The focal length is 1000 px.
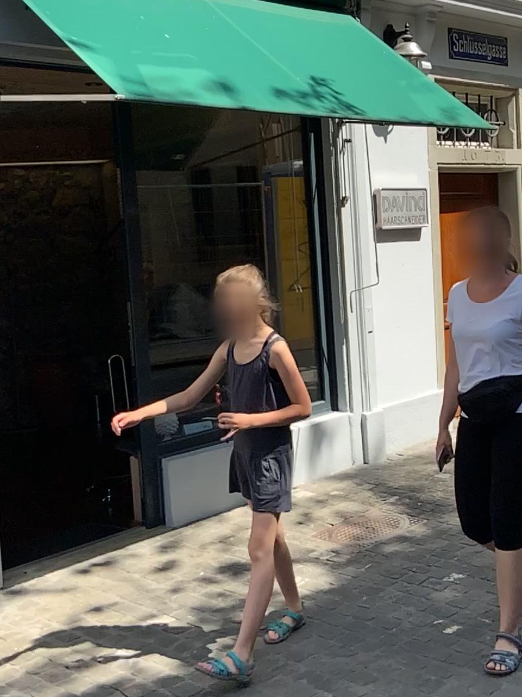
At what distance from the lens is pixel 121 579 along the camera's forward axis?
15.6 feet

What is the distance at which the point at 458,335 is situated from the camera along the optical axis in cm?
355

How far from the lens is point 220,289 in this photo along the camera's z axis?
361cm

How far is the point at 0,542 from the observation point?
4731 millimetres

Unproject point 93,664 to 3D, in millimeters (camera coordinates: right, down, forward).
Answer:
(-614, 1166, 3814)

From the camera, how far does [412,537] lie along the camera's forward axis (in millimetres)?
4896

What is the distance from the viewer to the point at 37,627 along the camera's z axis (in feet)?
13.9

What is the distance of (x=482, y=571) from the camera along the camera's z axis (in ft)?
14.5

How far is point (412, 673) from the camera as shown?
3.53m

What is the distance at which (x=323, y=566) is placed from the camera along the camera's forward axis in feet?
15.1
